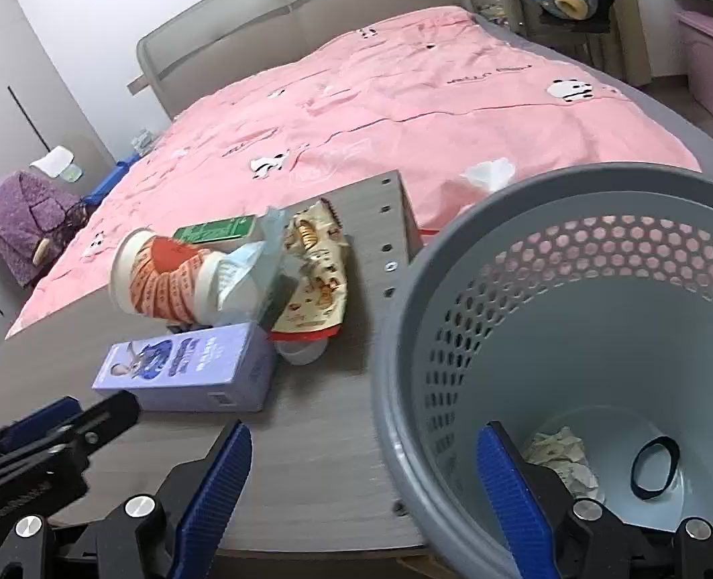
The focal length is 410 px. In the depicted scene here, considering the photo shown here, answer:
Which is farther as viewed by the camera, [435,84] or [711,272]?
[435,84]

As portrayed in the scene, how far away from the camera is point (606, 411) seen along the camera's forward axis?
0.334 meters

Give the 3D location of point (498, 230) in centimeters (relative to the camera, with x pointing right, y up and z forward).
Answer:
(8.9, 3.8, 24.7)

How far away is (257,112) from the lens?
3.828ft

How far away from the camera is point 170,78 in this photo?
204.8 cm

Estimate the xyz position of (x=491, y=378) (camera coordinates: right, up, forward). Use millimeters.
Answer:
(100, -65, 288)

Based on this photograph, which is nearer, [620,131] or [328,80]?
[620,131]

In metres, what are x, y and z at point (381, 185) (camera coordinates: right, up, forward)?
(0.022, 0.093, 0.359)

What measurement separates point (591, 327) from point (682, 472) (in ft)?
0.589

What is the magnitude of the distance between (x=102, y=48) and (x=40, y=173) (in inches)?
40.10

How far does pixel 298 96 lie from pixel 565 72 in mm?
787

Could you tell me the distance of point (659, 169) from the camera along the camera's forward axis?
0.666 ft

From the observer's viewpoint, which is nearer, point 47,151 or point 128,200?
point 128,200

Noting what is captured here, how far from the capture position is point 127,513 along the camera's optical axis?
67mm

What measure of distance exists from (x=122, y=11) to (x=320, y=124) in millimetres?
2363

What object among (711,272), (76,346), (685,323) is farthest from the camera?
(76,346)

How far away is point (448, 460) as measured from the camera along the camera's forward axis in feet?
0.669

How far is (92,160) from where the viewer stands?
1983 mm

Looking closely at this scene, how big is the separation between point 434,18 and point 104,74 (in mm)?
2136

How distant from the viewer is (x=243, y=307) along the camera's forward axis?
0.713 ft

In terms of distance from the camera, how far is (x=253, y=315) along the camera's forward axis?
0.231 metres

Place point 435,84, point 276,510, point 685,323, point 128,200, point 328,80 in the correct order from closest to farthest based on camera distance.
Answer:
point 276,510 → point 685,323 → point 435,84 → point 128,200 → point 328,80

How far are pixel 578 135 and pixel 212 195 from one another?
0.615m
